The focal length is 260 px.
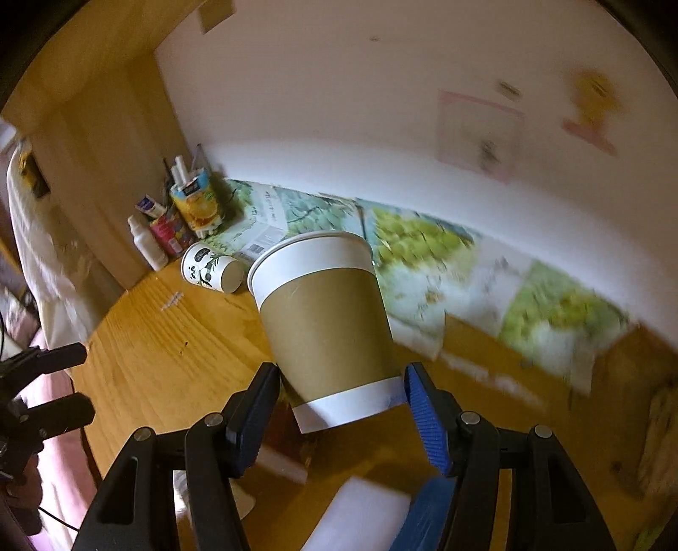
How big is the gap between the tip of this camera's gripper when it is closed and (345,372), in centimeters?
3.0

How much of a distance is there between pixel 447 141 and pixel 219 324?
1.171ft

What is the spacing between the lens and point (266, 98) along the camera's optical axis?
24.5cm

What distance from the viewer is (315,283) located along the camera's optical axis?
4.21 inches

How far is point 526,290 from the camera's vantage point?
0.24 meters

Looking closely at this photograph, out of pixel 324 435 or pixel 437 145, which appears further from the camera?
pixel 324 435

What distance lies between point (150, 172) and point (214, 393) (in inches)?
17.66

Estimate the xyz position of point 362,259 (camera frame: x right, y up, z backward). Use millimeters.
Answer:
(9, 18, -119)

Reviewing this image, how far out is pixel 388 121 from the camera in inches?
7.92

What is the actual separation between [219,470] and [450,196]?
26.4 cm

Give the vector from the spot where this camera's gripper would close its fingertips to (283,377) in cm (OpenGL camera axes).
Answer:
(-2.8, 0.1, 1.6)

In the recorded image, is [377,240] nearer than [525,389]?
No

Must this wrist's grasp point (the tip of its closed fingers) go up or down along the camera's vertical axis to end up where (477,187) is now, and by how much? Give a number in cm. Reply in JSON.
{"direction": "up", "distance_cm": 13.9}

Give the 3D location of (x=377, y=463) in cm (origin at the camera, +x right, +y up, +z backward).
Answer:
(3.3, -15.7, -21.4)

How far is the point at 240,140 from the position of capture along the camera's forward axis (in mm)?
330

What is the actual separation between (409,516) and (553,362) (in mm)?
241

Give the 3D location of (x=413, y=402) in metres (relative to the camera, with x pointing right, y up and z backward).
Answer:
(0.031, -0.045, -0.106)

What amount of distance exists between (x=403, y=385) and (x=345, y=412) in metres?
0.03

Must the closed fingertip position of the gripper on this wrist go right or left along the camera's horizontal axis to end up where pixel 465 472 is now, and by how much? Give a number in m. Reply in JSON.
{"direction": "right", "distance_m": 0.031}

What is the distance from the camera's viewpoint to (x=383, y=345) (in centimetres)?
11.0

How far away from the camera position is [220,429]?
0.07 metres

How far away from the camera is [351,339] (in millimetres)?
104

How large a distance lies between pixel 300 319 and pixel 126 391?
400 millimetres

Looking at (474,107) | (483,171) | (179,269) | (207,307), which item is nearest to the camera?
(474,107)

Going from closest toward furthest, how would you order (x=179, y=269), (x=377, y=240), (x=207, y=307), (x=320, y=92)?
(x=320, y=92) < (x=377, y=240) < (x=207, y=307) < (x=179, y=269)

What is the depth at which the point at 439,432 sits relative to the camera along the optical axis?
74 mm

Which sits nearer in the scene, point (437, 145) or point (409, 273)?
point (437, 145)
